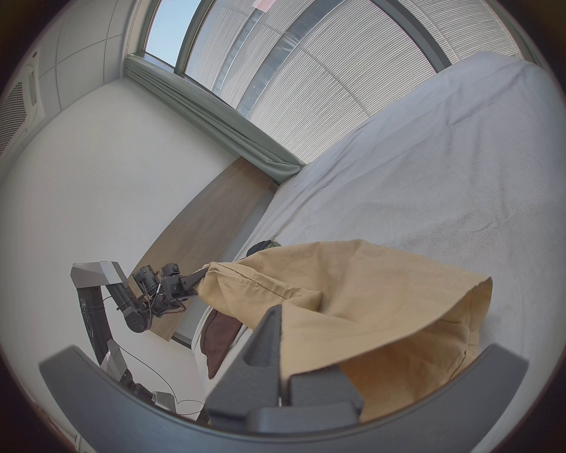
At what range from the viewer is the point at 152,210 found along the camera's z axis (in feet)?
2.706

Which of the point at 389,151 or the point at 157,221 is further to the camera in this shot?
the point at 157,221

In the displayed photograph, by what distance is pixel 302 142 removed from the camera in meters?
1.168

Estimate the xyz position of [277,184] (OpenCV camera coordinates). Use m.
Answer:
(-0.049, -0.414, 1.464)

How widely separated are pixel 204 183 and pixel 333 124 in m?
1.092

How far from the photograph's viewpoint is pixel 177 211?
3.039ft

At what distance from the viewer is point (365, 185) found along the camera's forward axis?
380mm

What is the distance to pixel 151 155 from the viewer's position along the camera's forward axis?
90.7cm

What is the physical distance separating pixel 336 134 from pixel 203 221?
116.3 centimetres

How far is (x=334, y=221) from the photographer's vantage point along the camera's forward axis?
39.5 cm

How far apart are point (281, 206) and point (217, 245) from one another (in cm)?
49.9

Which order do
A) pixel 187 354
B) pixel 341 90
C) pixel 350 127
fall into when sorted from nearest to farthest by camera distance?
1. pixel 187 354
2. pixel 341 90
3. pixel 350 127

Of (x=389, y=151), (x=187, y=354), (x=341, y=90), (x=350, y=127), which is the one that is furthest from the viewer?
(x=350, y=127)

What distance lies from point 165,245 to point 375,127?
4.306 ft

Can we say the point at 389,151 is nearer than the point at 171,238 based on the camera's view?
Yes

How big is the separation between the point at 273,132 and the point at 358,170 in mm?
1012

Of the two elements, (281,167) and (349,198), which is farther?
(281,167)

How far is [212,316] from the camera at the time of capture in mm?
502

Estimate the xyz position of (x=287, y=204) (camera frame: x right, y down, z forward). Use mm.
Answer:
(30, -122, 830)

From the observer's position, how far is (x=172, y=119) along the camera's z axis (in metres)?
1.085

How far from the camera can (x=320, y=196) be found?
1.852 ft

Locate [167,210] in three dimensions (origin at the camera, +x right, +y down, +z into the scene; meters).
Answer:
(-0.780, -0.110, 0.891)

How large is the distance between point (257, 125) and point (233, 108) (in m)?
0.265
